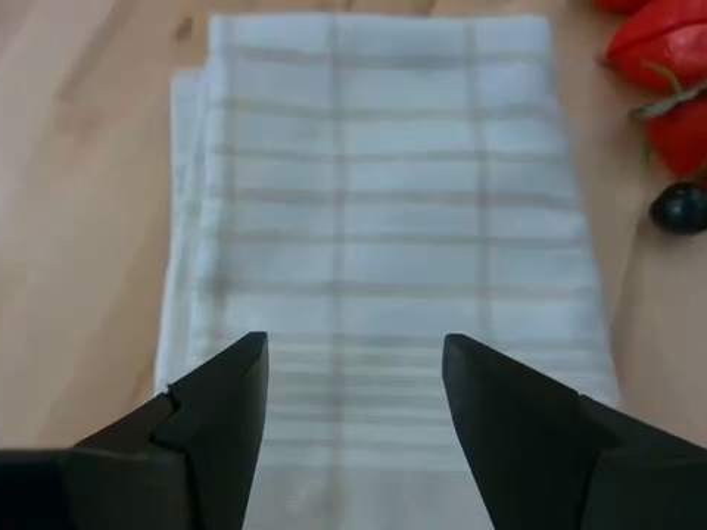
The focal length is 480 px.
[request] Along the viewing direction, how far away is point column 28, row 380?
A: 0.435 m B: 0.046 m C: 0.206 m D: 0.098 m
[reply] C
[request] Depth estimate for point column 551, row 81, please.
A: 0.222 m B: 0.105 m
[reply] A
[request] What's the depth to point column 607, row 183?
A: 0.357 m B: 0.765 m C: 0.244 m D: 0.522 m
[reply] C
